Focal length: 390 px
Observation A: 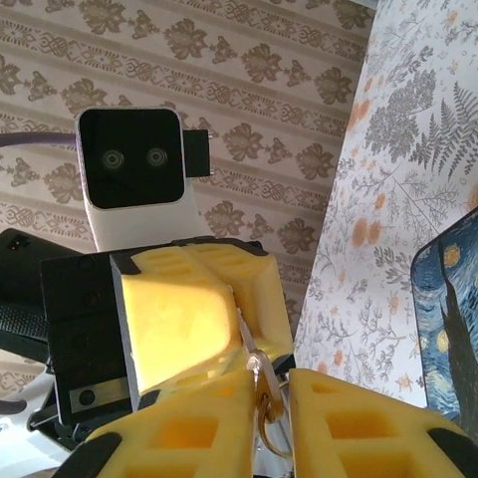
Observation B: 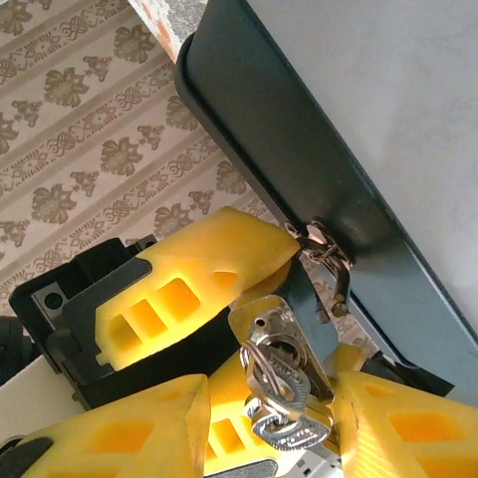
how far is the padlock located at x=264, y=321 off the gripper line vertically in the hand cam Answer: 0.02 metres up
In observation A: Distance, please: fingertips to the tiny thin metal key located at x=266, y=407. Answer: 0.01 metres
